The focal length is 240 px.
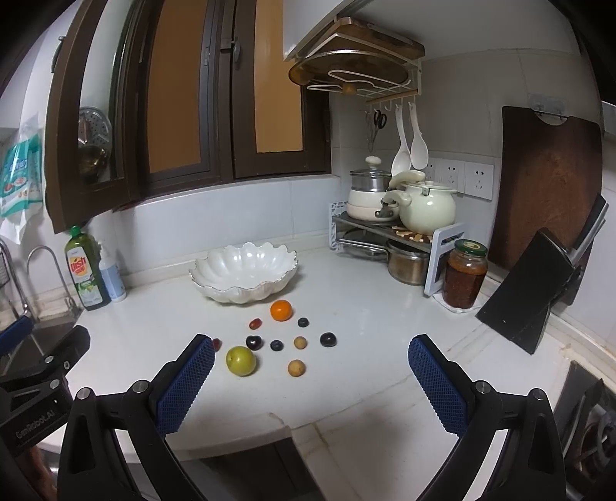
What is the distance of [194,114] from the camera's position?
2.098ft

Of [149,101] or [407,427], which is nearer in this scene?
[407,427]

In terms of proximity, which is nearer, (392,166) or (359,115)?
(392,166)

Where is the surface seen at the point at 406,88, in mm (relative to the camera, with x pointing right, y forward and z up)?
(256, 471, 476)

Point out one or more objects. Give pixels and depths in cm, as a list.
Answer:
- white bowl (245, 274): 66.5 cm
- worktop (366, 328): 45.0 cm
- green apple (241, 360): 32.8 cm

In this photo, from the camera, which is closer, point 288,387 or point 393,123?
point 288,387

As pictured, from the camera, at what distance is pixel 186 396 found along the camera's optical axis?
0.245 feet

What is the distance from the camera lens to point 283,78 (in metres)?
0.649

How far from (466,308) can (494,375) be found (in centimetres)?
20.6

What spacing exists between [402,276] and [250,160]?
593 millimetres

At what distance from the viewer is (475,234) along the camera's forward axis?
52.7 centimetres

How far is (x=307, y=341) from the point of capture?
16.56 inches

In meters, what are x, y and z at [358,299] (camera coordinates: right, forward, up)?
(0.111, 0.545, -0.080)

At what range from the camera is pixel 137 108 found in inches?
20.81

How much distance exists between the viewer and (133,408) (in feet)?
0.164

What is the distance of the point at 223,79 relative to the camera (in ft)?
1.845

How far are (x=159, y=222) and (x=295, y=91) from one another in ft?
2.107

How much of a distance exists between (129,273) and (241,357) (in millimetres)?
568
